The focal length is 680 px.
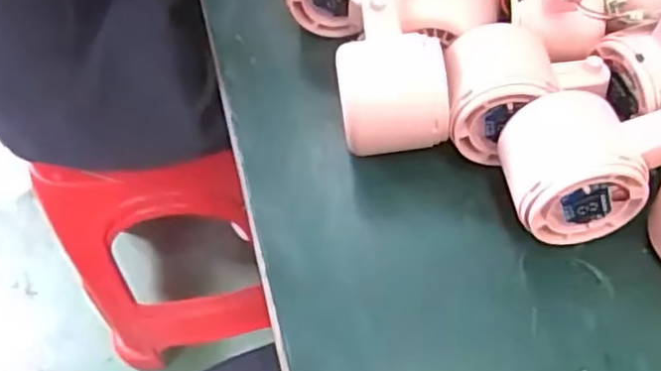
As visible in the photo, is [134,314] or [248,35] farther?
[134,314]

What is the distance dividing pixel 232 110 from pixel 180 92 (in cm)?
25.7

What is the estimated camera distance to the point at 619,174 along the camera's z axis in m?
0.28

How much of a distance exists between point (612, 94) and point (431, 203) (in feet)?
0.35

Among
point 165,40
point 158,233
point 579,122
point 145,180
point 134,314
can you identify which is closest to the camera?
point 579,122

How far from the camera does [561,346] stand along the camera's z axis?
0.29 meters

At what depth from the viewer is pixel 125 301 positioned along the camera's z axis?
37.82 inches

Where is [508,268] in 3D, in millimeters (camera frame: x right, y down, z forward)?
(85, 39, 316)

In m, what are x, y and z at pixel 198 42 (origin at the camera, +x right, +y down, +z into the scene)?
(-0.115, -0.127, 0.609)

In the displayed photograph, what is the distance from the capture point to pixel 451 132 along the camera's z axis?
0.34m

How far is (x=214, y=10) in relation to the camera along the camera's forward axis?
0.45 metres

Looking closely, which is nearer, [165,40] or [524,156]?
[524,156]

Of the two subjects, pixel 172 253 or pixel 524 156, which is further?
pixel 172 253

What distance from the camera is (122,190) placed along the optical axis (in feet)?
2.71

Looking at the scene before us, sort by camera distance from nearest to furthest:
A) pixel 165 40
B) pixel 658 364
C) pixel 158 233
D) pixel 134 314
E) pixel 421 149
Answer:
1. pixel 658 364
2. pixel 421 149
3. pixel 165 40
4. pixel 134 314
5. pixel 158 233

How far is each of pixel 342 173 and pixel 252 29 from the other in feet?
0.43

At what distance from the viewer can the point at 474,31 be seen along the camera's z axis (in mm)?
337

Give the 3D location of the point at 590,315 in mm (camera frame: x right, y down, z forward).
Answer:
(116, 58, 295)

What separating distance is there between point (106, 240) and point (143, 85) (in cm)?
30.4

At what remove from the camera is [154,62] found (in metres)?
0.63

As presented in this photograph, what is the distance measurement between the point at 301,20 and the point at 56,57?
0.32 metres

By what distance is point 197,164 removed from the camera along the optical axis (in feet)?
2.62

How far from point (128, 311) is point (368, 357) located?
73.2cm
